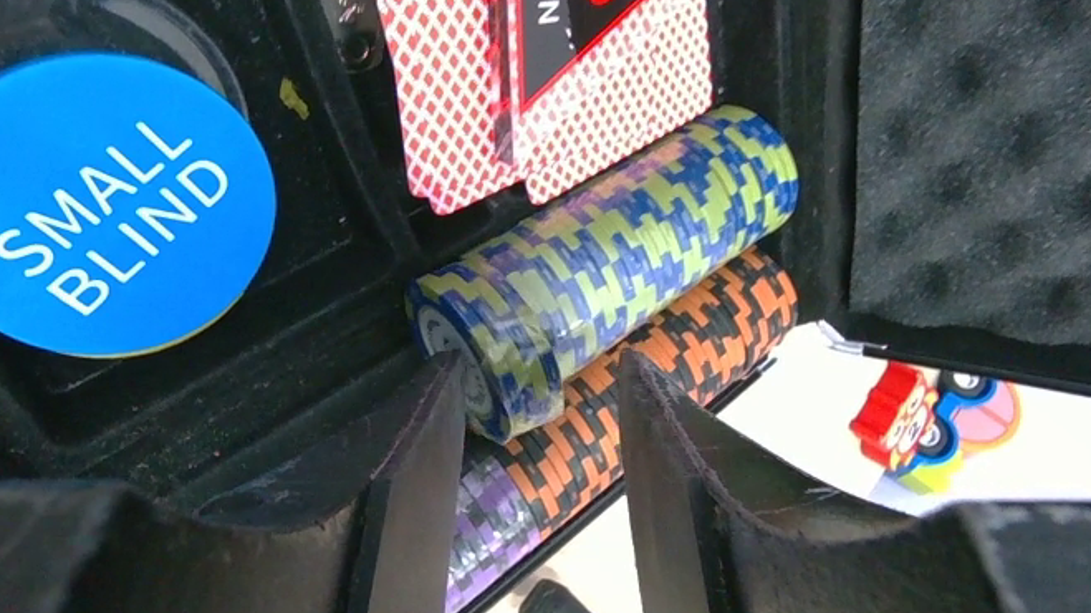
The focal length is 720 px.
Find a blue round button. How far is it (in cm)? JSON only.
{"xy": [96, 184], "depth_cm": 11.0}
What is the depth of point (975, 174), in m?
0.205
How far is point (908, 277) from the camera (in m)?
0.235
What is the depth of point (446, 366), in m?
0.127
